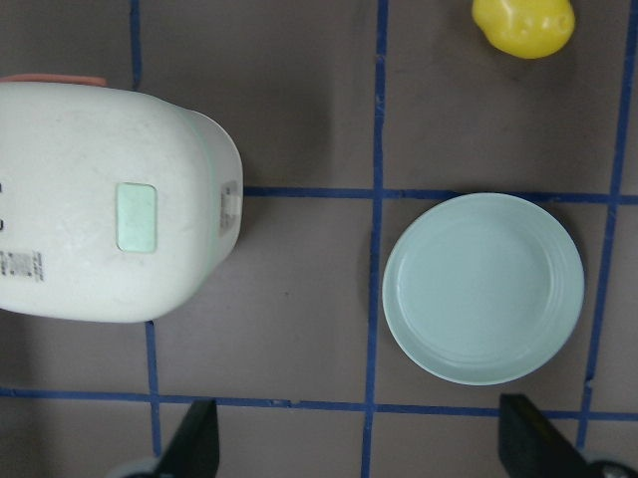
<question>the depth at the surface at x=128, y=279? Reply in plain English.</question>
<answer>The depth of the surface at x=128, y=279 is 29.8 centimetres.</answer>
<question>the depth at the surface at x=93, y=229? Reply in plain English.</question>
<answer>The depth of the surface at x=93, y=229 is 29.2 centimetres.</answer>
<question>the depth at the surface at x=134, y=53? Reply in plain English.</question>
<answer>The depth of the surface at x=134, y=53 is 44.9 centimetres.</answer>
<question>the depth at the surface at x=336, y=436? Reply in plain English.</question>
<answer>The depth of the surface at x=336, y=436 is 51.0 centimetres.</answer>
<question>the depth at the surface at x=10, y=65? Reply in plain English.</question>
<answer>The depth of the surface at x=10, y=65 is 46.1 centimetres.</answer>
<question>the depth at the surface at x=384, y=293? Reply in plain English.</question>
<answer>The depth of the surface at x=384, y=293 is 45.1 centimetres.</answer>
